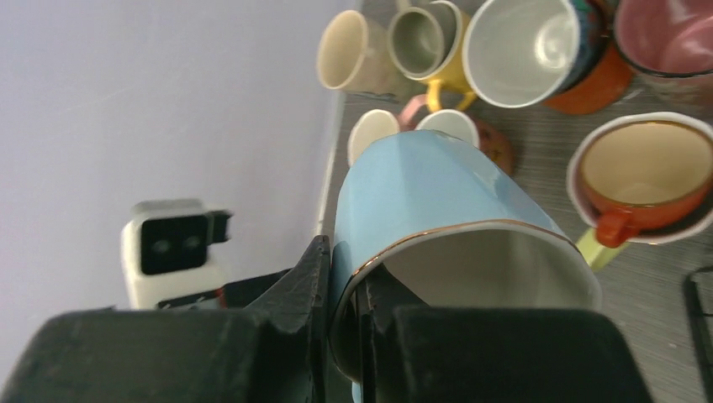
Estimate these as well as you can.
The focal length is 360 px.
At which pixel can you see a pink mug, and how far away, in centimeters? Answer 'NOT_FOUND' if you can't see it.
673,42, 29 cm
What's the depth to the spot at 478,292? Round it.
Somewhere near 16 cm.
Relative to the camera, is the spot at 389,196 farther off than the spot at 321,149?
No.
